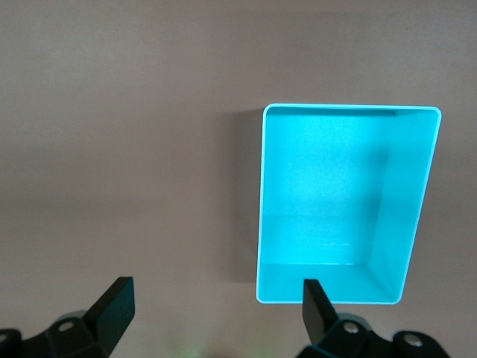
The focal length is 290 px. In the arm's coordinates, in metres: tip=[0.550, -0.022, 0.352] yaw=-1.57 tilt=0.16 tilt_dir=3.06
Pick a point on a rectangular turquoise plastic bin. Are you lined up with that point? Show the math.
Rectangular turquoise plastic bin: at (345, 168)
Where the gripper would land: (234, 159)
Gap right in the picture ≈ 0.194 m
Gap up in the picture ≈ -0.017 m
Picture right, in the arm's axes = (cos(yaw), sin(yaw)) = (cos(-1.57), sin(-1.57)) = (0.001, -1.000)
Picture up, in the arm's axes = (-sin(yaw), cos(yaw)) = (1.000, 0.001)
Move = gap right * picture right + gap up * picture up = 0.194 * (0.001, -1.000) + (-0.017) * (1.000, 0.001) = (-0.017, -0.194) m
Goal = tip + move = (0.550, -0.022) + (-0.017, -0.194) = (0.533, -0.216) m
Length of the move = sqrt((-0.017)^2 + (-0.194)^2) = 0.195 m
Lined up (within 0.02 m)? 0.195 >= 0.02, so no
